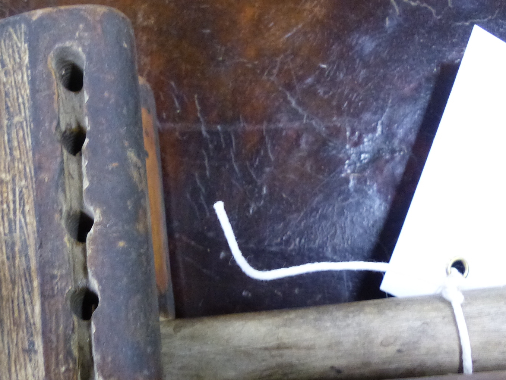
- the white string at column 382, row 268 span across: 0.2 cm
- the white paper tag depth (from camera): 24.4 cm
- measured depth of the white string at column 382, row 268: 23.4 cm
